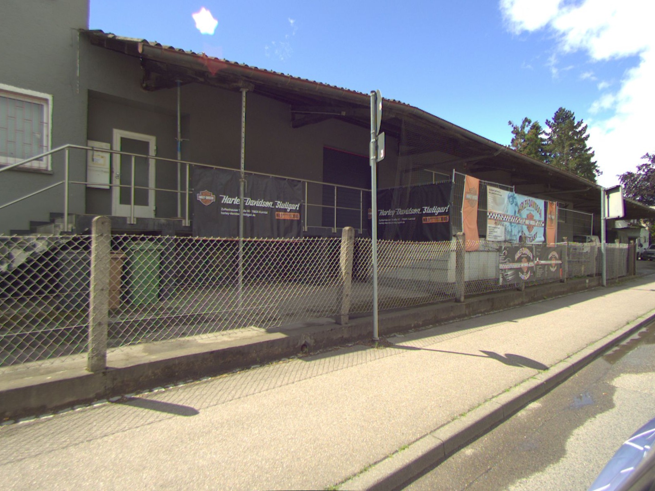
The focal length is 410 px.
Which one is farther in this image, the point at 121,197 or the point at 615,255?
the point at 615,255

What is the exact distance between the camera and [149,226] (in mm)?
7161

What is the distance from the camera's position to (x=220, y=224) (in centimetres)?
806

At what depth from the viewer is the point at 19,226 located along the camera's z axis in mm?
7109

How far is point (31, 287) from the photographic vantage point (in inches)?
118

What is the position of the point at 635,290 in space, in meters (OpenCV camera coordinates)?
(9.26, 1.31, 12.66)

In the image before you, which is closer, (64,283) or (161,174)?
(64,283)

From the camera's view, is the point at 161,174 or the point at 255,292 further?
the point at 161,174

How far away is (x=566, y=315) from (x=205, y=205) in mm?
7245

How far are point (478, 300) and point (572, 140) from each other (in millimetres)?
64537

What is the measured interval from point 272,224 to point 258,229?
36 cm

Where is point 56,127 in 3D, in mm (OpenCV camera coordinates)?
(-5148, -2161, 7502)

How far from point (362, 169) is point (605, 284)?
895 centimetres

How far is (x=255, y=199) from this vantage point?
869 centimetres

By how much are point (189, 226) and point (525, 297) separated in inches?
301

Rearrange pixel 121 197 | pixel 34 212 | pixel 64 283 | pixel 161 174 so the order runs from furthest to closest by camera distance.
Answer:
1. pixel 121 197
2. pixel 161 174
3. pixel 34 212
4. pixel 64 283

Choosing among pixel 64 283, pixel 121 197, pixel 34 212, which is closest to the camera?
pixel 64 283

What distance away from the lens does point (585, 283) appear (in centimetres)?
1285

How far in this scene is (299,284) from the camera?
395 inches

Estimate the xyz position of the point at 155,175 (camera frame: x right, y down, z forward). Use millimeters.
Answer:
(-3995, -1563, 9275)

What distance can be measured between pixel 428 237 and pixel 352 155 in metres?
4.95

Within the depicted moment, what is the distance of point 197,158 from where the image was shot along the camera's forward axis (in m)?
9.50

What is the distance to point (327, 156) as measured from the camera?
1285 centimetres
